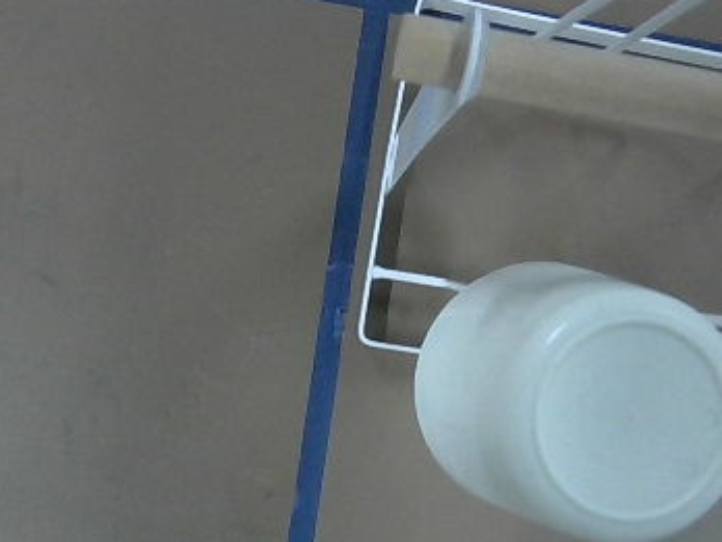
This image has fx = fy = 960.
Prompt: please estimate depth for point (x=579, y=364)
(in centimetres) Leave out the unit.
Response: 20.9

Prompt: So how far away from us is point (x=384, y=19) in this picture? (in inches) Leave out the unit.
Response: 14.5

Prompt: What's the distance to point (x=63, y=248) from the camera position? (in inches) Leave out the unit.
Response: 14.1

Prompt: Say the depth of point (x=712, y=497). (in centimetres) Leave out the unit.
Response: 21.1

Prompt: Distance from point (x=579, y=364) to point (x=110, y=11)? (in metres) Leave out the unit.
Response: 0.235

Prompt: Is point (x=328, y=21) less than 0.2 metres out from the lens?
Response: No.

